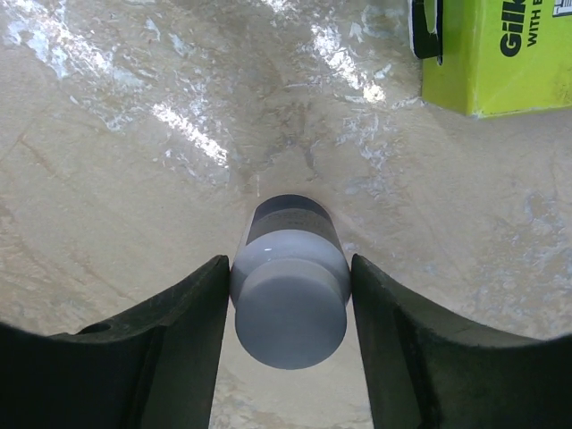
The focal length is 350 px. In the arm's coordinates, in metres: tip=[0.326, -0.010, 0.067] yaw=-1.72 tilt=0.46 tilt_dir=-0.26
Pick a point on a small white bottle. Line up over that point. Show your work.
Small white bottle: at (290, 290)
Going straight down, the gripper lands at: (289, 262)
Error right in the image ≈ -0.001 m
Error up in the image ≈ 0.005 m (as if seen from straight overhead; perspective puts the point's pixel below the landing spot)
Image right, in the arm's axes = (cos(yaw), sin(yaw)) = (cos(-1.72), sin(-1.72)) = (-0.149, -0.989)
Image up, in the arm's axes = (-sin(yaw), cos(yaw)) = (0.989, -0.149)
Move = error right · image right + error up · image up = -0.001 · (-0.149, -0.989) + 0.005 · (0.989, -0.149) = (0.005, 0.000) m
Goal = tip + move = (0.326, -0.010) + (0.005, 0.000) = (0.331, -0.010) m
Distance to move = √(0.005² + 0.000²) = 0.005 m
Lined up before the move (within 0.02 m)? 0.005 < 0.02, so yes
